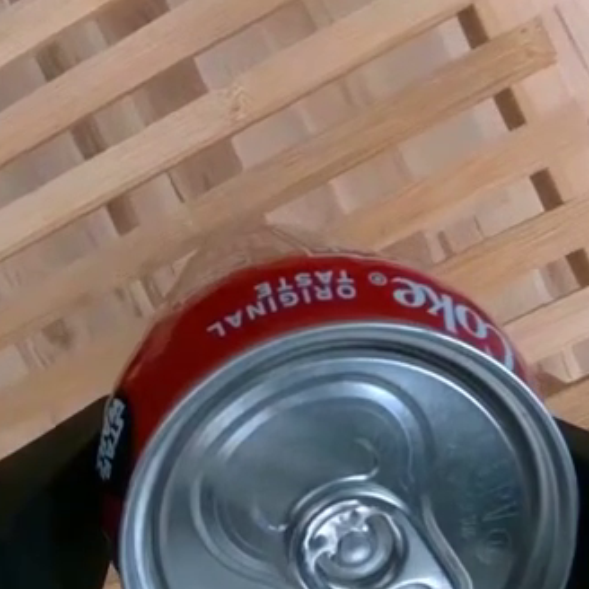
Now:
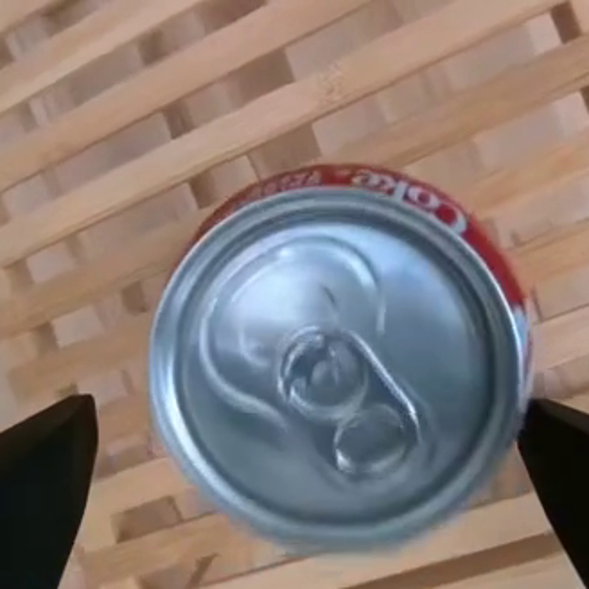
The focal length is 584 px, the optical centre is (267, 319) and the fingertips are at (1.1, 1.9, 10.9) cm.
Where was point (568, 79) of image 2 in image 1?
[481, 86]
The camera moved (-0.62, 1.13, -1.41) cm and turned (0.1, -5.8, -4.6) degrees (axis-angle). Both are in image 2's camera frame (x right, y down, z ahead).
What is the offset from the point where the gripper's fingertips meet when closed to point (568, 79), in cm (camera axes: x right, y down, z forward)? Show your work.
In image 1: (481, 86)
Lens distortion: small
Without the rotation = (481, 86) rotated by (-0.1, 5.8, 4.6) degrees = (570, 98)
Parallax in y = 98 - 79 = 19 px
Pixels from centre = 98 - 319 = -221 px
Depth = (focal length * move down - pixels from centre * move ahead) / parallax = (584 * 1.13 - (-221) * (-1.41)) / 19 = (659.92 - 311.61) / 19 = 348.31 / 19 = 18.3 cm
Right of the camera = (x - centre x) * depth / focal length = (568 - 267) * 18.3 / 584 = 9.4 cm
Down from the camera = (y - centre y) * depth / focal length = (79 - 319) * 18.3 / 584 = -7.5 cm
Offset = (right, down, depth) - fingertips = (9.4, -7.5, 18.3) - (1.1, 1.9, 10.9) = (8.3, -9.4, 7.4) cm
Is that point where the fingertips would close? no
